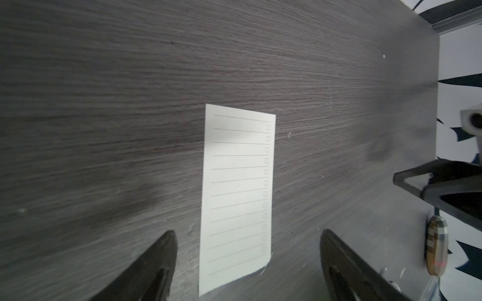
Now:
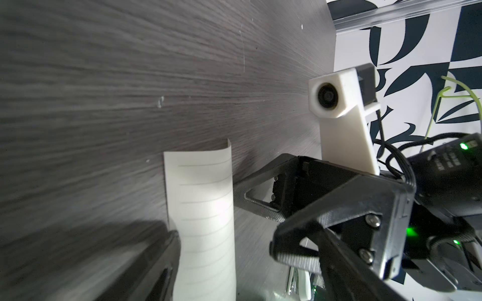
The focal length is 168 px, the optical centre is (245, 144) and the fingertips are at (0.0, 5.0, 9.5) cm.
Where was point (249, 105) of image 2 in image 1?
[334, 131]
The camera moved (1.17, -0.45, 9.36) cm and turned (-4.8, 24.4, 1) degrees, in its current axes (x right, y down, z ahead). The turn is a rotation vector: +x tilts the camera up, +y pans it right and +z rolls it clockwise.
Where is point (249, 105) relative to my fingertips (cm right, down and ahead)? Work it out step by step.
Match in image 1: (334, 131)
Lens distortion: small, but non-square pixels can throw off triangulation
Estimated depth ≈ 15.4 cm
Right of the camera ≈ 0.4 cm
Down from the camera ≈ -3.3 cm
Offset = (right, down, depth) − fingertips = (0.4, -3.3, 15.4) − (0.0, 5.0, 9.5) = (0.4, -8.3, 5.9) cm
Between the fingers? no
